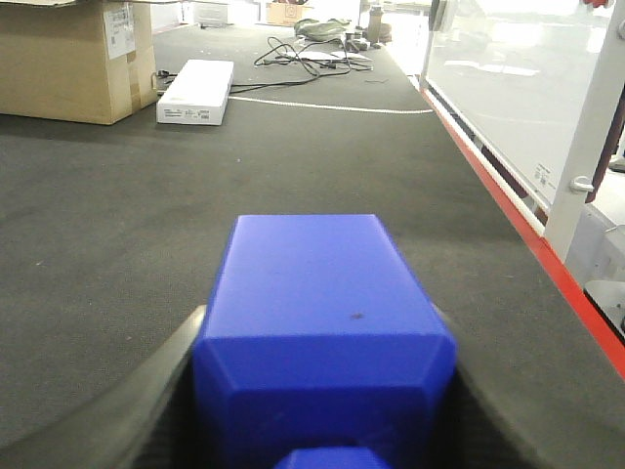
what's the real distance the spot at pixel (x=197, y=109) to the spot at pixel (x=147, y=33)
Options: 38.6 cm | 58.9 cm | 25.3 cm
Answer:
25.3 cm
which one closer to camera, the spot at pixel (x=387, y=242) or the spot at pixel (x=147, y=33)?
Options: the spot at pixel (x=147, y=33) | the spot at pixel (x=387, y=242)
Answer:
the spot at pixel (x=387, y=242)
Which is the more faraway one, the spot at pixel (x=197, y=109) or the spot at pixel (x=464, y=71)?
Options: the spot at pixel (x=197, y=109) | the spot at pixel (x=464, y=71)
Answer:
the spot at pixel (x=464, y=71)
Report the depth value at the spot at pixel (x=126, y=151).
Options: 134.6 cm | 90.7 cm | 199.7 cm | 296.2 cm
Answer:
90.7 cm
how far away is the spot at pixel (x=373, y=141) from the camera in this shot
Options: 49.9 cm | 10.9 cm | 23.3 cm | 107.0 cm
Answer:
107.0 cm
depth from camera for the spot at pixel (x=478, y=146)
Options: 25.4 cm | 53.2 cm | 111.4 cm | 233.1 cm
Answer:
111.4 cm
